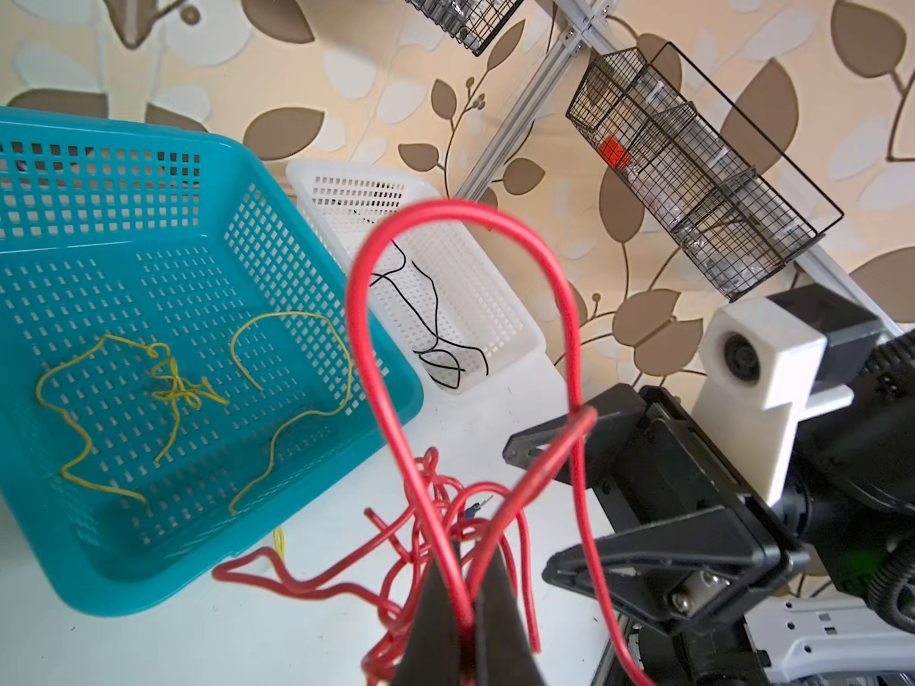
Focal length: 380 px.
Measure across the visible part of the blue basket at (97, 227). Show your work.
Physical span ≈ 35.3 cm
Opposite edges: (20, 110), (258, 538)
Span in the image = √((258 - 20)² + (538 - 110)²) = 490 px
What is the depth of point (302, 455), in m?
0.375
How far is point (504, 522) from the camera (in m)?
0.073
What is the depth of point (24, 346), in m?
0.297
